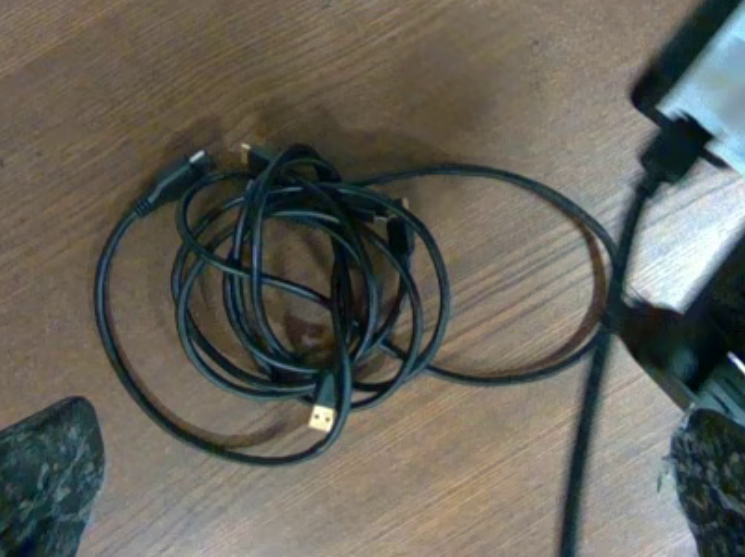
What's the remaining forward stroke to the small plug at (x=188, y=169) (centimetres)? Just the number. 24.5
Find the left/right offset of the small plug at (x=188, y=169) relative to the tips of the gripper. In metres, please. left: 0.120
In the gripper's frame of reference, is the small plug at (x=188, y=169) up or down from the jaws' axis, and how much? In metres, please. down: 0.049
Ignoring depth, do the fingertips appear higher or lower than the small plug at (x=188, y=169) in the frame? lower
